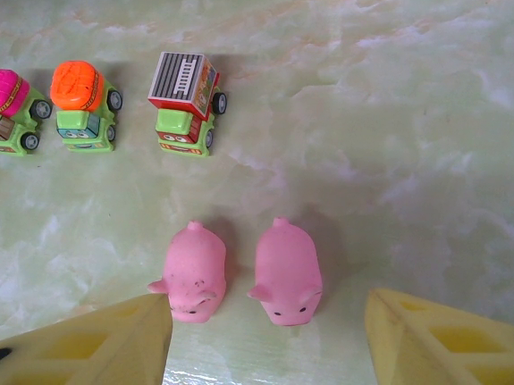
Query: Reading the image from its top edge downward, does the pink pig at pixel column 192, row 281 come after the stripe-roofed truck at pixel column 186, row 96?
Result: Yes
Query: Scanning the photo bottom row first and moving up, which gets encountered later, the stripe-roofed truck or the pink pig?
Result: The stripe-roofed truck
